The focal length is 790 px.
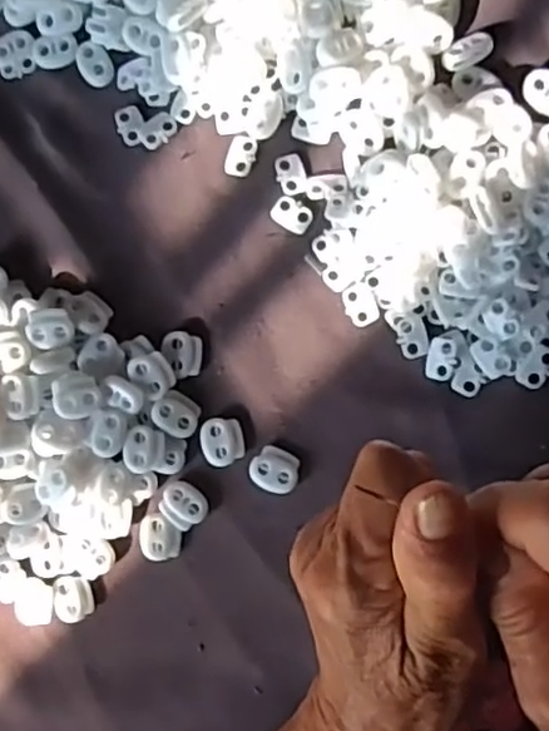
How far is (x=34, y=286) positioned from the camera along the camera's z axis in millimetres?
380

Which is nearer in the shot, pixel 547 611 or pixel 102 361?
pixel 547 611

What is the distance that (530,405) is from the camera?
353 millimetres

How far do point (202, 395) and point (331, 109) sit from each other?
14.1 centimetres

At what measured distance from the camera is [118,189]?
0.382 metres

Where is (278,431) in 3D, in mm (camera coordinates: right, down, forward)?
(2, 31, 363)

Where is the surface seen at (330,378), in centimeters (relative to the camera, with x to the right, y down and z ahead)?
(2.5, 0.7, 36.4)

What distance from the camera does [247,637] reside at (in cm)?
35.8

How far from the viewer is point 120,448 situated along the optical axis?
35.8cm

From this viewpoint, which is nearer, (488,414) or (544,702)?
(544,702)

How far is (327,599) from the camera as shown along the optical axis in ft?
0.751

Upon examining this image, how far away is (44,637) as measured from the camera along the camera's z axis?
1.193 feet

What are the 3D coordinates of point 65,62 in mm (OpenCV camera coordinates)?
(-102, -146, 391)

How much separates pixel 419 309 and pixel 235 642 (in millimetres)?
175

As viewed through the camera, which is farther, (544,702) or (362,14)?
(362,14)

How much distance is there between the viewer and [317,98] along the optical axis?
1.199 feet

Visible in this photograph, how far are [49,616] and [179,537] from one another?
0.075 m

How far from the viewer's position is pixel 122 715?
1.168 feet

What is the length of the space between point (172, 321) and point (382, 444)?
0.521ft

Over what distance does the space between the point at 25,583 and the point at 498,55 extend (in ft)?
1.069

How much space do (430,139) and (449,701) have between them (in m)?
0.235
